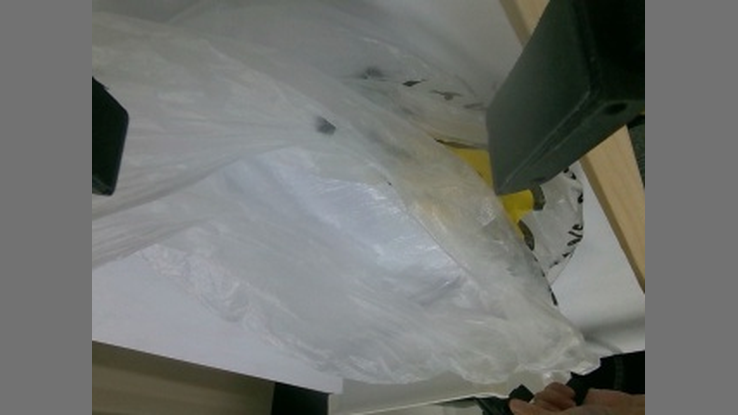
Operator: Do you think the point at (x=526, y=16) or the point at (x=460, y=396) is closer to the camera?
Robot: The point at (x=526, y=16).
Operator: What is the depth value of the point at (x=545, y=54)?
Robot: Approximately 0.067m.
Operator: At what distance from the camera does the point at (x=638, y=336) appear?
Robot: Approximately 0.493m.
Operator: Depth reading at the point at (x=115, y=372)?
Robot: Approximately 1.277m.
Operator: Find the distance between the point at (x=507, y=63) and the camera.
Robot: Approximately 0.175m.
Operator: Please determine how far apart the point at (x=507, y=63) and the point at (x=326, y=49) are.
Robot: Approximately 0.083m.
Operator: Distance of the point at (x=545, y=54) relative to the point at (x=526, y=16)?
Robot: Approximately 0.112m.
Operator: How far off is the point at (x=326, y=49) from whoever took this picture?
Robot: Approximately 0.158m.
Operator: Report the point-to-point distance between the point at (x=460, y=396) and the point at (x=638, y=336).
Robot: Approximately 0.300m.
